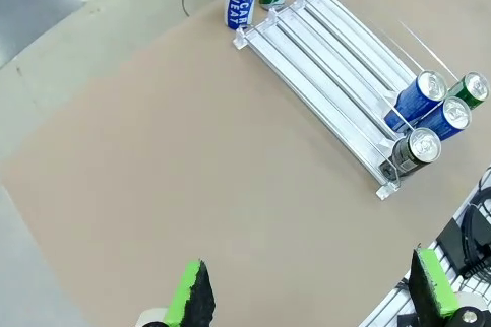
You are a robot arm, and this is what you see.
(1) Would nudging the camera leftward bring the Pepsi can at [428, 89] closer to the middle of the view?
Solution: no
(2) Suppose the Pepsi can at [428, 89] gets bumped leftward in the photo. Does that move it toward the centre?
Solution: yes
